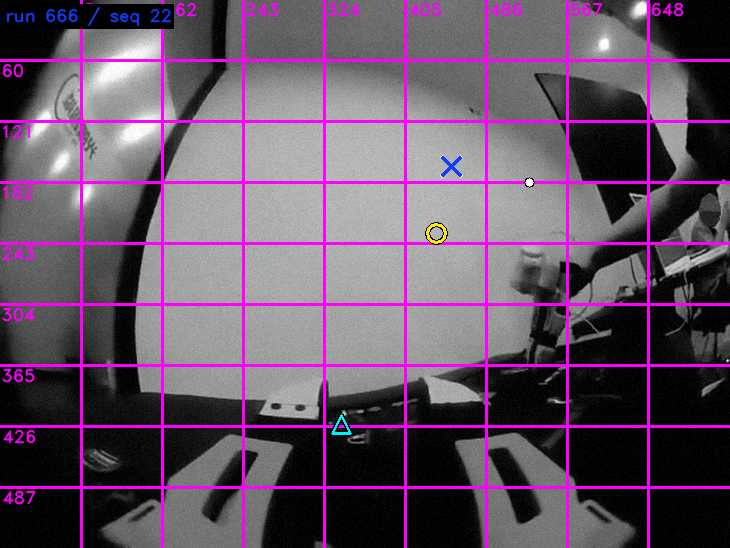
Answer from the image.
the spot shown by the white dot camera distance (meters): 1.312
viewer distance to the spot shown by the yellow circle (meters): 0.869
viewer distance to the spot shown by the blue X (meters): 1.039
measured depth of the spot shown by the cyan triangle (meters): 0.251
